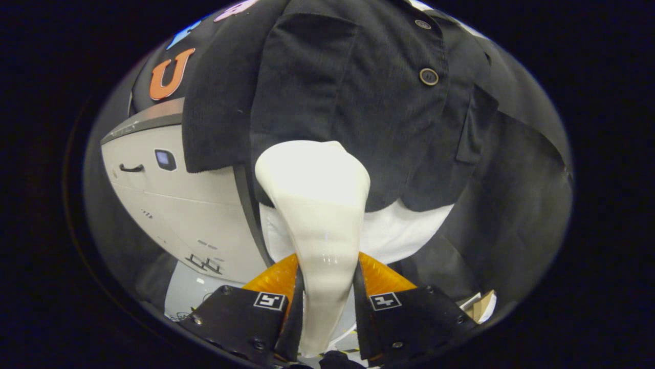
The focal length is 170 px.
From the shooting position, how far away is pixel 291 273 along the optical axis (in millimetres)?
96

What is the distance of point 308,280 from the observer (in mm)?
93

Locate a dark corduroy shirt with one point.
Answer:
(353,97)

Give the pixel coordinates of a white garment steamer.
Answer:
(317, 214)

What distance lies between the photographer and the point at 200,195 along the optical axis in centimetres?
23.0
